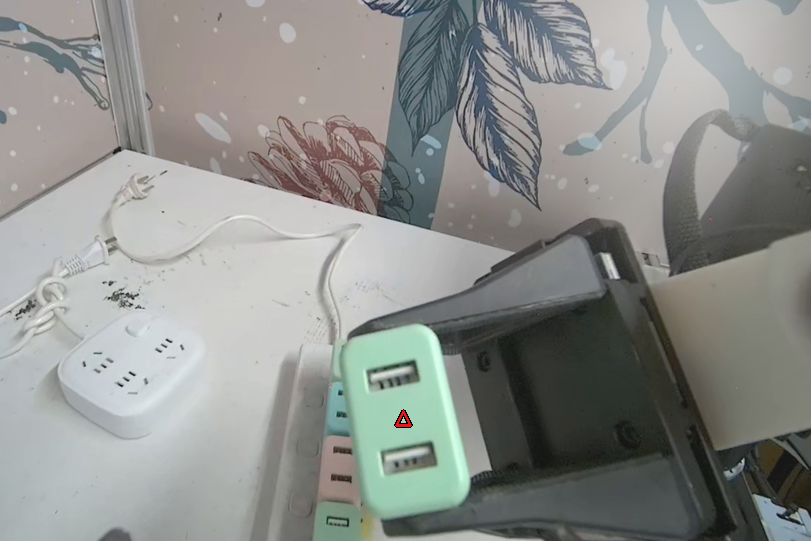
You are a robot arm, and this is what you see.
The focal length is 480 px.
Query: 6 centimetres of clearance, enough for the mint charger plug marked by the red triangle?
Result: yep
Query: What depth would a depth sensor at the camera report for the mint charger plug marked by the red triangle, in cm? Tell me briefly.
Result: The camera is 11.3 centimetres from the mint charger plug marked by the red triangle.
